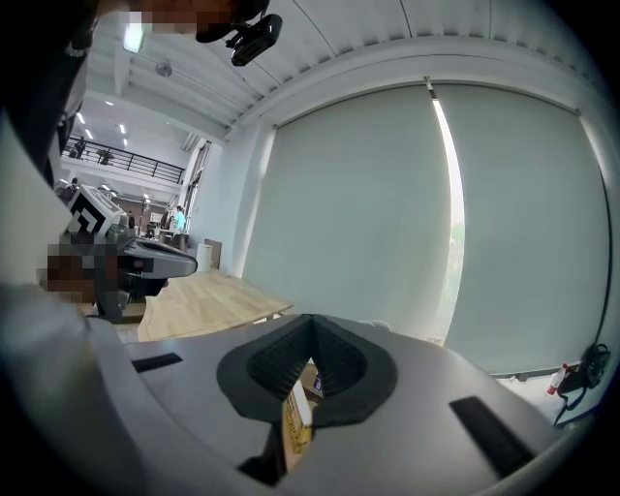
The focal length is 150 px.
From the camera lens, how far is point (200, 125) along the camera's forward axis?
5.430ft

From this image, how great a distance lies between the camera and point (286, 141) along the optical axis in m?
1.452

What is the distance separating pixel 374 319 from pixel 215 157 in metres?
3.540

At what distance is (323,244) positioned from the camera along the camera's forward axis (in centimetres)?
111.8

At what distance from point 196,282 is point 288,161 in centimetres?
138.1

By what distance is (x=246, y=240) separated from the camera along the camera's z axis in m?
1.566

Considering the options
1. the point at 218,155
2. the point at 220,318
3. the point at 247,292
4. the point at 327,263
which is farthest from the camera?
the point at 218,155

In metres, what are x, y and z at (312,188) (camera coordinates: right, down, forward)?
(-0.002, -0.479, 1.204)

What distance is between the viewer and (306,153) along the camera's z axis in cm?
126.9

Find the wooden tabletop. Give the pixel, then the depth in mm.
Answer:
(208, 300), 679 mm

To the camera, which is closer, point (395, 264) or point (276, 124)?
point (395, 264)

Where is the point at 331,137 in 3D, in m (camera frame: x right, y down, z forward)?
(0.169, -0.951, 1.125)

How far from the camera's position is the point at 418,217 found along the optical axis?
771 millimetres

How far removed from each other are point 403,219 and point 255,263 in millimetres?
1461

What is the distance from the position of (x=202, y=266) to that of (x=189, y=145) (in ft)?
27.954

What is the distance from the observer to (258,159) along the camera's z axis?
1.528 metres

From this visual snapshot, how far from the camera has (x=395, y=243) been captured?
2.760 ft

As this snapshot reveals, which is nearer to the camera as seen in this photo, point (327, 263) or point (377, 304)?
point (377, 304)
